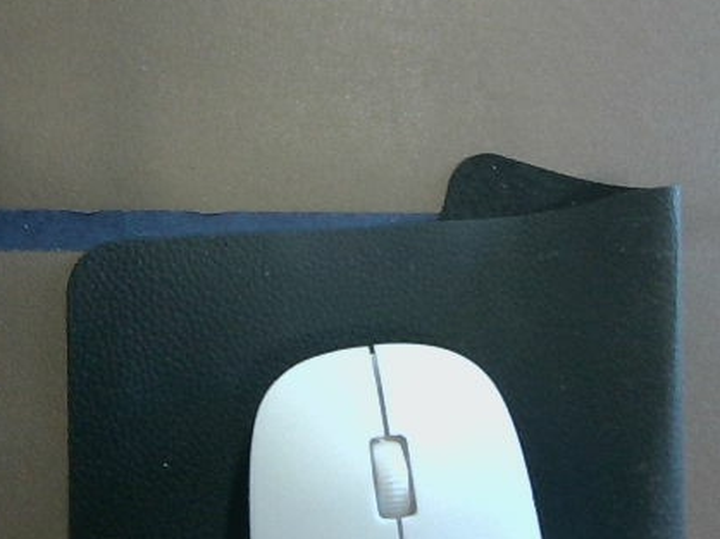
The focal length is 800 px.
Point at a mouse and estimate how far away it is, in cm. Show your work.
Location: (393, 514)
Edges: (250, 489), (531, 489)
Size in the image = 531 - 250 = 281 px
Physical size: about 5.6 cm
Depth = focal length * physical size / size in the image = 800 * 5.6 / 281 = 15.9 cm
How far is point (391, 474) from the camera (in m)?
0.157
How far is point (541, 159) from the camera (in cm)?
20.9
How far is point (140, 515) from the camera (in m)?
0.170
